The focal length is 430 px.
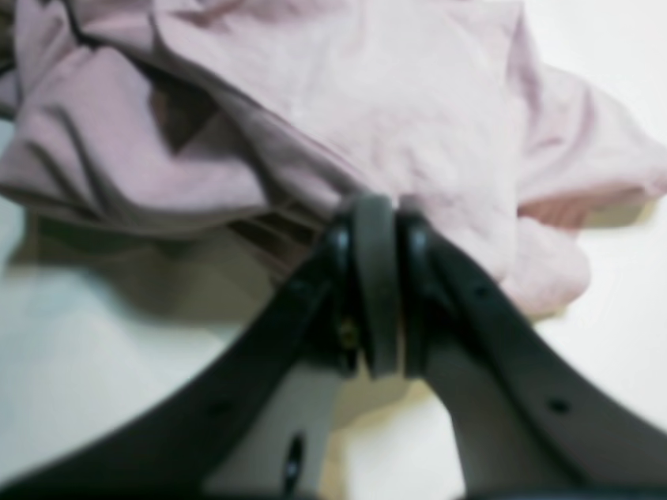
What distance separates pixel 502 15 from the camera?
19.4 centimetres

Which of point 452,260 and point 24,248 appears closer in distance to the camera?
point 452,260

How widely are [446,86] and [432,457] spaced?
0.137 meters

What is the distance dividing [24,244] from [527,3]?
0.903 feet

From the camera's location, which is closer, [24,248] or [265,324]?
[265,324]

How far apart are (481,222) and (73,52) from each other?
155mm

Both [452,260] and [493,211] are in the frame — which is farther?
[493,211]

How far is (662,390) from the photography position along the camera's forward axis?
17.2 cm

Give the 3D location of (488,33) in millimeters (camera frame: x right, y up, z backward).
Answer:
(70, 98, -189)

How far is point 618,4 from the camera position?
0.248 m

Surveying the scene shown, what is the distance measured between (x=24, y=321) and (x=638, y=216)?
268mm

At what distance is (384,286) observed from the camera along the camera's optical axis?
9.4 centimetres

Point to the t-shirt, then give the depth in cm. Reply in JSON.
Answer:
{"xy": [376, 108], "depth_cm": 13.7}

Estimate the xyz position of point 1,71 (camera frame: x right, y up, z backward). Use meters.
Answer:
(-0.132, 0.071, -0.193)

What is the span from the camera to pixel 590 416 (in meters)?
0.051

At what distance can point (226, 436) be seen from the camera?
0.174 feet

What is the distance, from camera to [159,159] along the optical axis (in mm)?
152

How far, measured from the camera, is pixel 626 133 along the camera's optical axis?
18.8 centimetres
